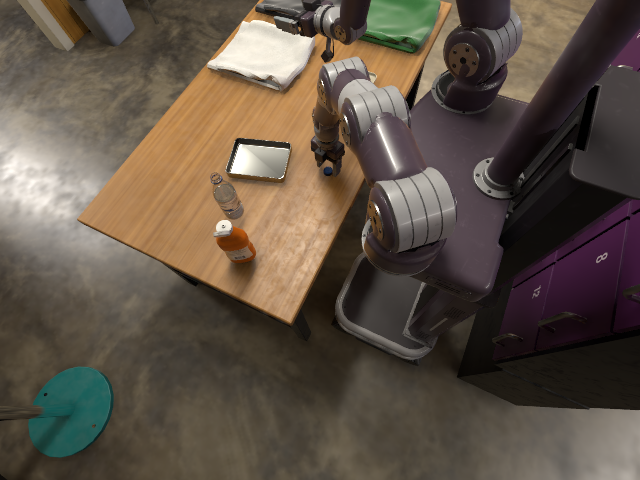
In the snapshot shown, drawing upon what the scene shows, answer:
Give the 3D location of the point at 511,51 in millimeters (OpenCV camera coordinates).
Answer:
(338, -333, 613)

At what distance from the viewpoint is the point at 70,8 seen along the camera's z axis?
2.591 meters

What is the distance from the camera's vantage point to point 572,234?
514 millimetres

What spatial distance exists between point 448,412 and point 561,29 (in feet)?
8.981

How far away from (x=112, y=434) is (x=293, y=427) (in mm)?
825

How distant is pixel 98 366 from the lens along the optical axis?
5.579ft

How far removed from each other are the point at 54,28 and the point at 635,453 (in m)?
4.204

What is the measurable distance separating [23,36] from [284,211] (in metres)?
3.205

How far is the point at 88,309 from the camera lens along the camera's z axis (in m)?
1.822

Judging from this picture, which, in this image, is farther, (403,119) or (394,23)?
(394,23)

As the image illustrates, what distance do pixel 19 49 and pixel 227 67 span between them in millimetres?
2569

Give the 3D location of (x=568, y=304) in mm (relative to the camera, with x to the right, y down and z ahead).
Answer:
(595, 154, 831)

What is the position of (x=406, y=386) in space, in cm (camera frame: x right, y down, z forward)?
(39.7, 67.3, 159.4)

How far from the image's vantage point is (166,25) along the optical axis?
2.745m

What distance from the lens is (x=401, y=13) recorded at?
4.730 ft

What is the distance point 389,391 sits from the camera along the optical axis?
1589 millimetres

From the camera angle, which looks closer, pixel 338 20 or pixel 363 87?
pixel 363 87

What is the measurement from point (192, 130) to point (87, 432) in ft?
4.667

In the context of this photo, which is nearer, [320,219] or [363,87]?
[363,87]

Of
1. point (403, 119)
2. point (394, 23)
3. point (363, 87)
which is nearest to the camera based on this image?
point (403, 119)

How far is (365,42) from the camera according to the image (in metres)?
1.411

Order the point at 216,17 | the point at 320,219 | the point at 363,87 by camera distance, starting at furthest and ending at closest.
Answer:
1. the point at 216,17
2. the point at 320,219
3. the point at 363,87

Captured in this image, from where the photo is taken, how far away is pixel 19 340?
1773 millimetres
